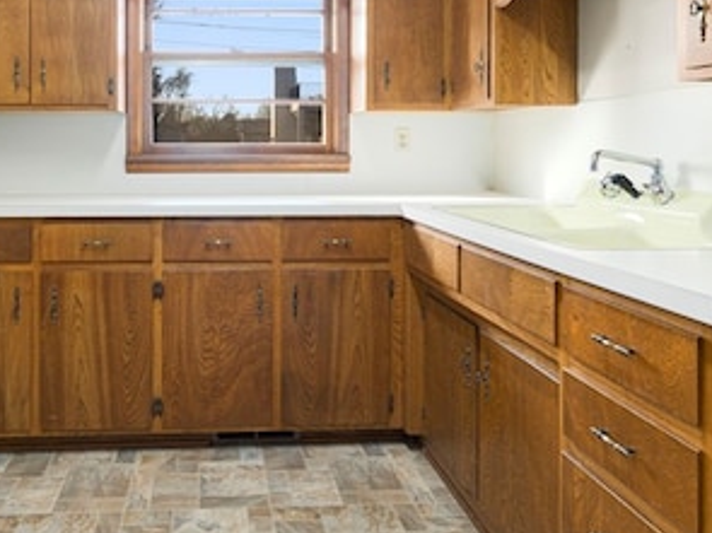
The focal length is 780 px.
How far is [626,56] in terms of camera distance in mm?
2620

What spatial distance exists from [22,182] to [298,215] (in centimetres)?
132

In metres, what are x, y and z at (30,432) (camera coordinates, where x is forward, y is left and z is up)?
(2.91, 1.24, -0.63)

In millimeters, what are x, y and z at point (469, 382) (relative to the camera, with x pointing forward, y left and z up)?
(2555, -333, -347)

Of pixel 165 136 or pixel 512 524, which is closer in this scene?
pixel 512 524

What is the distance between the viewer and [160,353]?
2.98m

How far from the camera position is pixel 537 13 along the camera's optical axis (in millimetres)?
2918

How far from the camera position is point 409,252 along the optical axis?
3.06 metres

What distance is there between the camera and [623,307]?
60.9 inches

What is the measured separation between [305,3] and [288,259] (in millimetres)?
1298

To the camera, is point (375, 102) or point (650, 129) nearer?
point (650, 129)

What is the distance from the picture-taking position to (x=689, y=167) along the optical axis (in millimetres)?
2326

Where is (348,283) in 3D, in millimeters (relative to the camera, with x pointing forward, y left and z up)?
(3088, 41, -58)

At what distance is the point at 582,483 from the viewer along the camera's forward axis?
68.3 inches

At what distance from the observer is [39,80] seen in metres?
3.03

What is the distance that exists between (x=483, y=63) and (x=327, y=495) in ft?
5.48

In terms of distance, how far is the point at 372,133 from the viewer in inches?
142

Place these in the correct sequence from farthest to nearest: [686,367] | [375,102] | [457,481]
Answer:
1. [375,102]
2. [457,481]
3. [686,367]

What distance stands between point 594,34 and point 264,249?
55.5 inches

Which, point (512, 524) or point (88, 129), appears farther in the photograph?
point (88, 129)

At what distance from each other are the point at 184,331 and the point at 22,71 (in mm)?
1265

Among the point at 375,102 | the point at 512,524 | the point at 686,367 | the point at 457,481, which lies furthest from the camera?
the point at 375,102

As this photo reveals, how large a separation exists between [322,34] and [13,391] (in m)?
2.06
